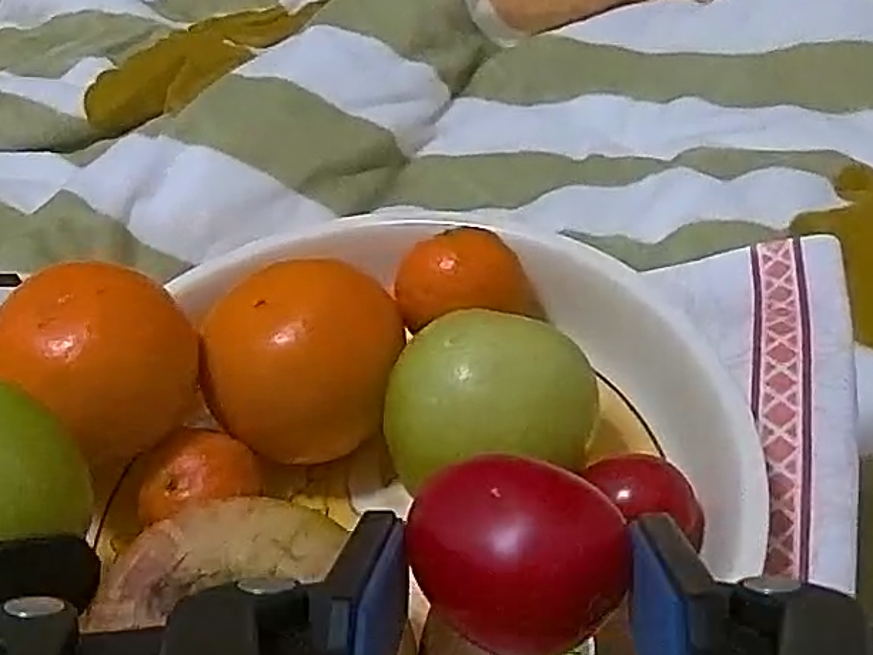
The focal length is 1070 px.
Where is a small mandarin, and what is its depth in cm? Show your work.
Pixel: (468, 280)
Endpoints: (393, 285), (523, 269)
Size in pixels = √((523 − 393)² + (285 − 269)²) = 131 px
Actual size ≈ 3.7 cm
Distance from the camera = focal length × actual size ÷ size in pixels = 1070 × 3.7 ÷ 131 = 30.2 cm
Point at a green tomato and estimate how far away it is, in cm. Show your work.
Pixel: (489, 401)
Endpoints: (384, 407), (597, 378)
Size in pixels = √((597 − 384)² + (407 − 378)²) = 215 px
Actual size ≈ 5.4 cm
Distance from the camera = focal length × actual size ÷ size in pixels = 1070 × 5.4 ÷ 215 = 26.9 cm
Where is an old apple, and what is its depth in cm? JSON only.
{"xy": [211, 551], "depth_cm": 20.9}
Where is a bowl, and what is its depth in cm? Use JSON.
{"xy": [711, 380], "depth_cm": 27.2}
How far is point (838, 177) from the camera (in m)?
0.597
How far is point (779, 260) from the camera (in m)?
0.361
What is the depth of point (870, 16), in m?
0.749
